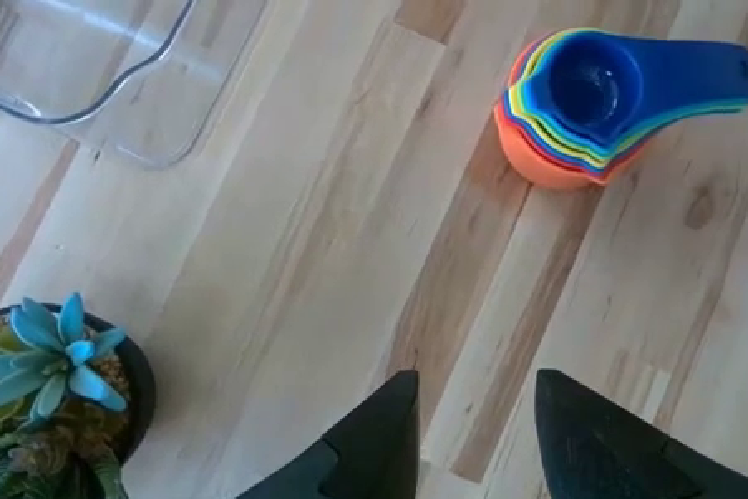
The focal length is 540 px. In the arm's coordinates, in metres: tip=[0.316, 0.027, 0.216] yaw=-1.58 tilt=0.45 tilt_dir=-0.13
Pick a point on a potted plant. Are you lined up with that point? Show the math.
Potted plant: pixel (30, 382)
Spot straight below the gripper: (430, 371)
Gap right in the picture ~ -0.180 m
Gap up in the picture ~ -0.003 m
Picture right, in the arm's axes = (cos(yaw), sin(yaw)) = (cos(-1.58), sin(-1.58)) = (-0.009, -1.000)
Picture up, in the arm's axes = (-sin(yaw), cos(yaw)) = (1.000, -0.009)
Move = gap right * picture right + gap up * picture up = -0.180 * (-0.009, -1.000) + (-0.003) * (1.000, -0.009) = (-0.001, 0.180) m
Target = tip + move = (0.316, 0.027) + (-0.001, 0.180) = (0.315, 0.207) m
Length of the move = sqrt((-0.001)**2 + 0.180**2) = 0.180 m
Lined up (within 0.02 m)? 0.180 >= 0.02, so no
